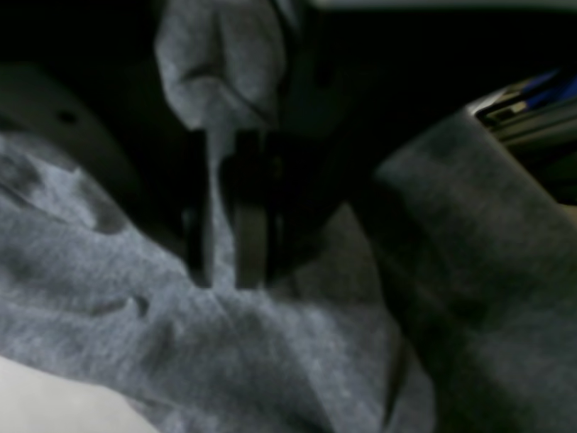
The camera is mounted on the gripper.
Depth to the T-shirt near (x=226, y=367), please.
15.7 centimetres.

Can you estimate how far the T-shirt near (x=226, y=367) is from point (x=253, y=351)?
1.3 centimetres.

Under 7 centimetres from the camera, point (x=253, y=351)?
No.

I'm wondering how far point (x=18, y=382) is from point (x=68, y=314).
5.1 centimetres.

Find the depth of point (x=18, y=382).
16.6 centimetres.

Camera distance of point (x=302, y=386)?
16.4 centimetres.

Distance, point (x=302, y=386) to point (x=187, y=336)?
5.4 centimetres.

